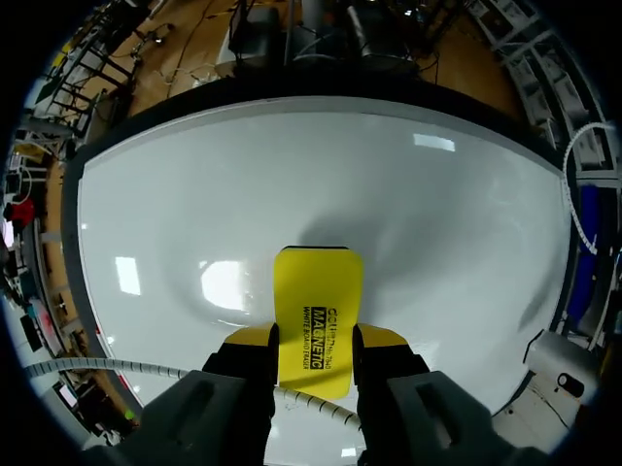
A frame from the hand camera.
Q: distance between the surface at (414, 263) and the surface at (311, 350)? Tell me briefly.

The 3D distance between the surface at (414, 263) and the surface at (311, 350) comes to 109 millimetres.

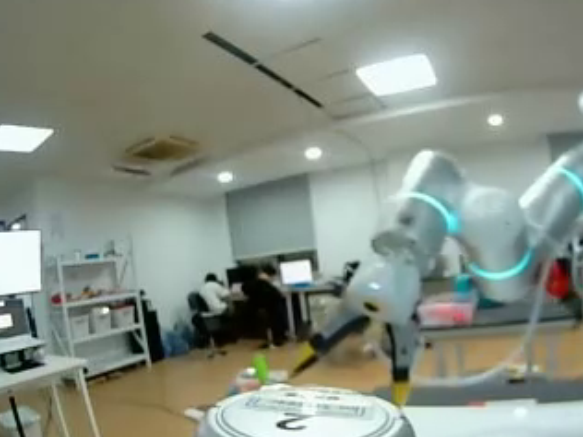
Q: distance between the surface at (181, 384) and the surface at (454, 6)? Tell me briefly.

The 3D distance between the surface at (181, 384) and the surface at (454, 6) comes to 4132 millimetres.

